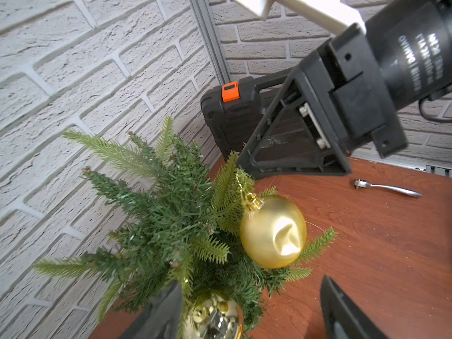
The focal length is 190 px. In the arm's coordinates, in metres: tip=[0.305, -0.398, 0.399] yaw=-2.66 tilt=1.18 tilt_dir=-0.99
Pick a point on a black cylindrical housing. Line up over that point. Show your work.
Black cylindrical housing: at (420, 50)
Spot straight below the gripper: (299, 332)
Error right in the picture ≈ 0.103 m
Error up in the picture ≈ 0.092 m
Picture right, in the arm's axes = (cos(yaw), sin(yaw)) = (cos(-2.66), sin(-2.66)) = (-0.886, -0.463)
Picture up, in the arm's axes = (-sin(yaw), cos(yaw)) = (0.463, -0.886)
Move = error right * picture right + error up * picture up = 0.103 * (-0.886, -0.463) + 0.092 * (0.463, -0.886) = (-0.049, -0.129) m
Goal = tip + move = (0.305, -0.398) + (-0.049, -0.129) = (0.256, -0.527) m
Distance to move = sqrt((-0.049)^2 + (-0.129)^2) = 0.138 m
Lined up before the move (within 0.02 m)? 0.138 >= 0.02, so no
